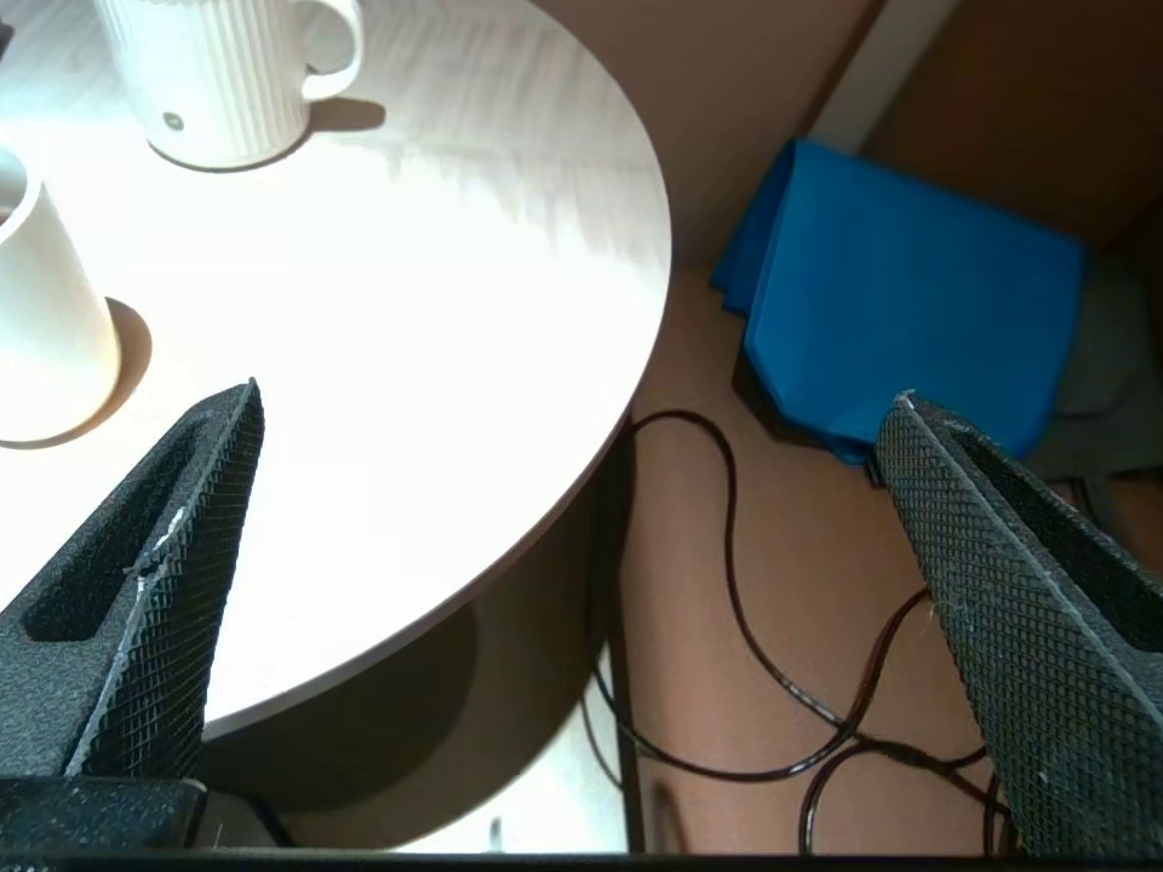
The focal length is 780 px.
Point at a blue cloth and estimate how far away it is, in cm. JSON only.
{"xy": [904, 292], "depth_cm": 65.7}
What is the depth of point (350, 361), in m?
0.35
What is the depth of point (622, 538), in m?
0.64
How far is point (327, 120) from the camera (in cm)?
44.1
